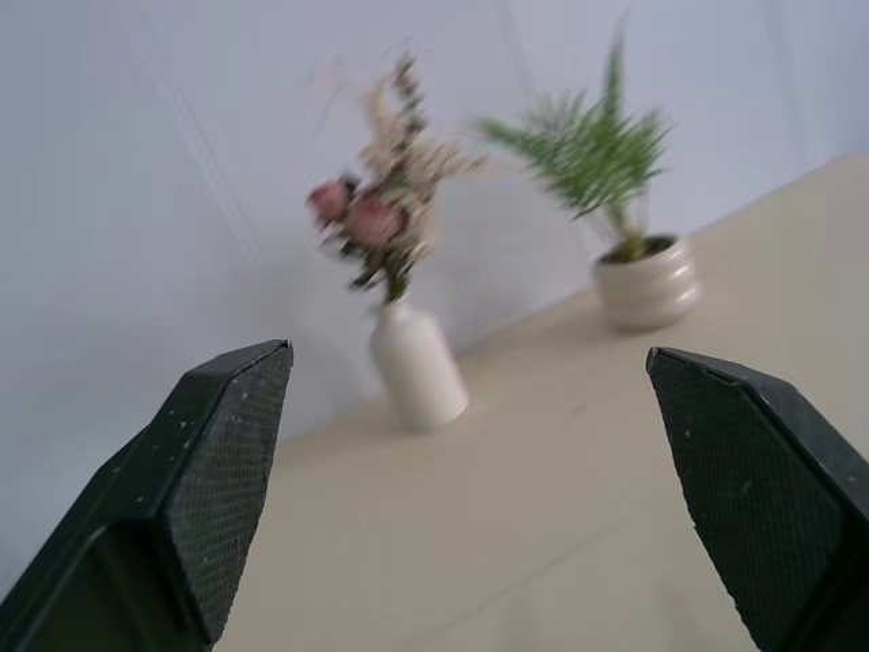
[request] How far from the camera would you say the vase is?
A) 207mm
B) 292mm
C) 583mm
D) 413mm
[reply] C) 583mm
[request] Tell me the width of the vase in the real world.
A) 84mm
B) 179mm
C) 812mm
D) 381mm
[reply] A) 84mm
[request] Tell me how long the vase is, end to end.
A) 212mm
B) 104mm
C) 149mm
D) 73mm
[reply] C) 149mm
